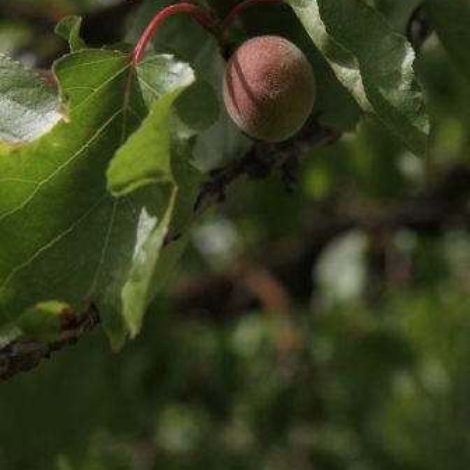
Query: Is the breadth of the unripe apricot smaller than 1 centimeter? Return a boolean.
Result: False
